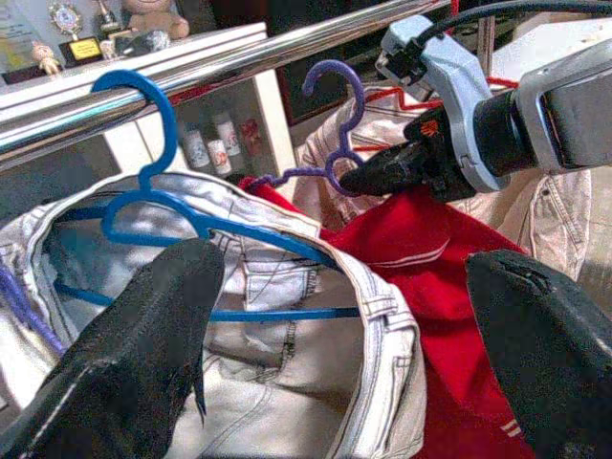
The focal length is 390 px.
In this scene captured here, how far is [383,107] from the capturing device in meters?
0.475

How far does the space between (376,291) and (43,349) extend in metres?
0.184

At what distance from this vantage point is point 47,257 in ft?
0.813

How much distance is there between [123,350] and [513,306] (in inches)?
2.90

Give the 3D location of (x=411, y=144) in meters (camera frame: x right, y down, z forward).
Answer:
(0.074, -0.059, 0.272)

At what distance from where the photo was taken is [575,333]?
0.063 metres

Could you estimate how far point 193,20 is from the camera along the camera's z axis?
0.996 m

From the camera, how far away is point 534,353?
0.073 metres

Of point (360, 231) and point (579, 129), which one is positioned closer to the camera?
point (579, 129)

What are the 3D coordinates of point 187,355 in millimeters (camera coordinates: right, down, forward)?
(-24, 26, 80)

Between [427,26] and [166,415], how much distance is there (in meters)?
0.254

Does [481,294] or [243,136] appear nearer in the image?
[481,294]

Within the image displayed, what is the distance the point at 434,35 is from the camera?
235mm

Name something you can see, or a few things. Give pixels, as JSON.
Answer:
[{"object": "thin purple plastic hanger", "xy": [344, 141]}]

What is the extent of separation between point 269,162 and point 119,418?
2.989 feet

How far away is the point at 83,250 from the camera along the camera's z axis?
0.878 ft

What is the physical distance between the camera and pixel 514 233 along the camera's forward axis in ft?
1.695

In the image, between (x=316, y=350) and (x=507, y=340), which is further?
(x=316, y=350)
